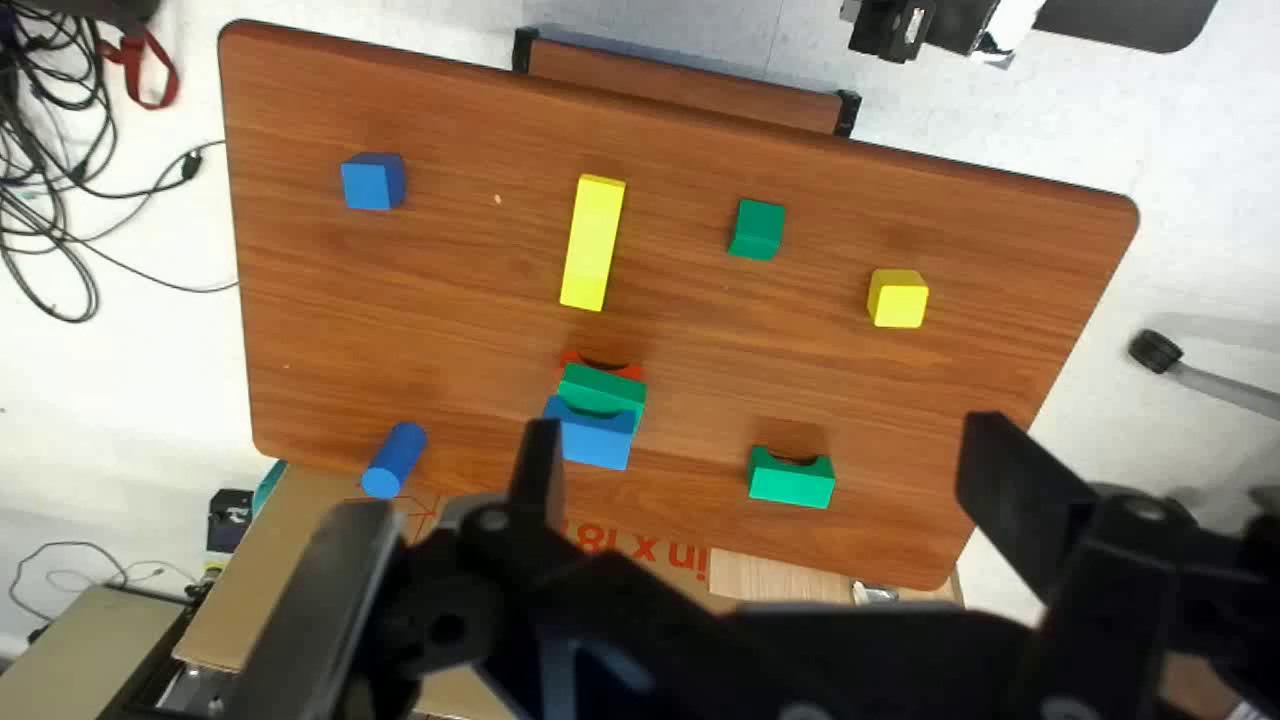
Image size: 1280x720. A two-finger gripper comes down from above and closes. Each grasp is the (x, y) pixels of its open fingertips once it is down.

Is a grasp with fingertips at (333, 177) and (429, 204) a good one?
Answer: Yes

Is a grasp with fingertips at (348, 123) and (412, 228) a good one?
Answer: Yes

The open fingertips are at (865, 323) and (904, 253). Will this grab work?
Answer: Yes

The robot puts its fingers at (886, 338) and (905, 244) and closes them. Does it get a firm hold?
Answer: Yes

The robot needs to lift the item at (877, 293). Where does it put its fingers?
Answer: [[853, 291], [933, 293]]

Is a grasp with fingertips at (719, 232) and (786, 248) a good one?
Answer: Yes

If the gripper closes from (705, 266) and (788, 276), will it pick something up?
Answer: No

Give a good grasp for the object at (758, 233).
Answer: [[717, 225], [794, 238]]

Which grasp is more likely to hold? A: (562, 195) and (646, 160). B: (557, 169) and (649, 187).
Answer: B

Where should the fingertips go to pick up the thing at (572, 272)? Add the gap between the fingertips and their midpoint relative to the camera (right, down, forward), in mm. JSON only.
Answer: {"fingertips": [[557, 232], [629, 248]], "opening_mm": 49, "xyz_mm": [-32, -81, 492]}

